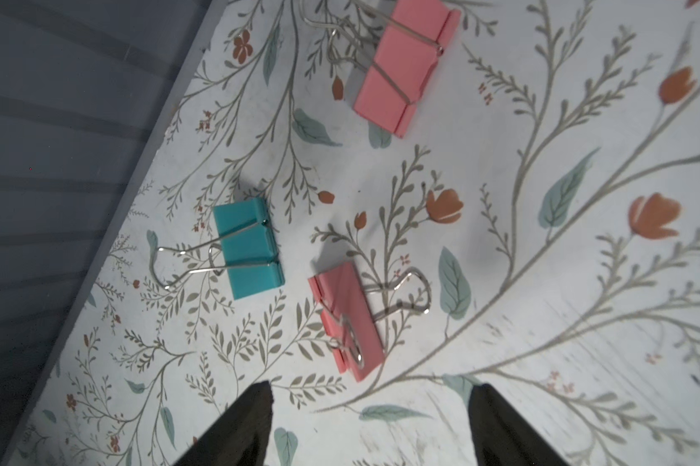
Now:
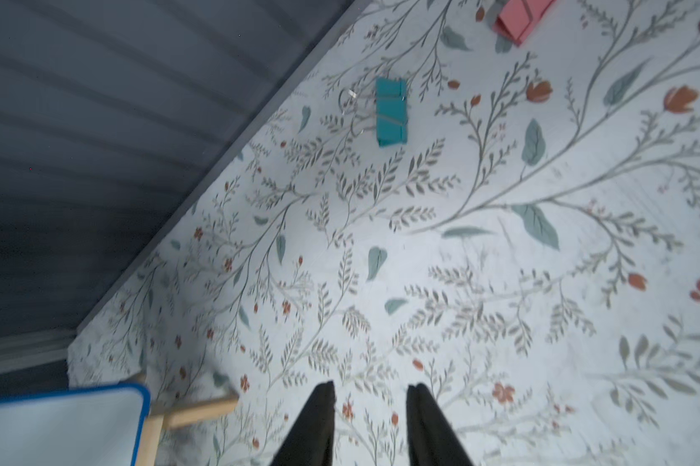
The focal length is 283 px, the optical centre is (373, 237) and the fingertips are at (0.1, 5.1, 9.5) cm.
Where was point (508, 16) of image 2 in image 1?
[369, 106]
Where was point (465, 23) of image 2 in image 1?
[321, 103]
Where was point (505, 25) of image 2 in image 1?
[370, 118]
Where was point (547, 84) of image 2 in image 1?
[453, 195]
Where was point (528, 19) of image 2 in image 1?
[403, 101]
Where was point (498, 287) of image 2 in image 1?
out of view
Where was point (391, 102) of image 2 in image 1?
[243, 238]
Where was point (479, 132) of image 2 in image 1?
[376, 268]
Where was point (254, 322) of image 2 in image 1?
out of view
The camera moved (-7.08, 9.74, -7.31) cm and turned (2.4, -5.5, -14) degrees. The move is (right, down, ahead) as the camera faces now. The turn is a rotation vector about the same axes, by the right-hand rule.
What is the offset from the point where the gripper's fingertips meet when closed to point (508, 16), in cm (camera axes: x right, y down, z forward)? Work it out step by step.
Match in image 1: (369, 106)
Lens distortion: small, but non-square pixels can throw off triangulation
Depth ≈ 19.5 cm
Right of the camera ≈ 9.4 cm
Down from the camera ≈ -14.2 cm
Offset = (right, down, depth) − fingertips = (9.4, -14.2, 19.5) − (0.1, 5.1, 9.5) = (9.3, -19.3, 10.0) cm
Between the fingers? no
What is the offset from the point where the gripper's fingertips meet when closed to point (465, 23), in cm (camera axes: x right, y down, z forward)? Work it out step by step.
Match in image 1: (321, 103)
Lens distortion: small, but non-square pixels can throw off triangulation
Depth ≈ 22.6 cm
Right of the camera ≈ 7.4 cm
Down from the camera ≈ -16.0 cm
Offset = (right, down, depth) − fingertips = (7.4, -16.0, 22.6) − (0.1, 5.1, 9.5) = (7.3, -21.1, 13.1) cm
Between the fingers? no
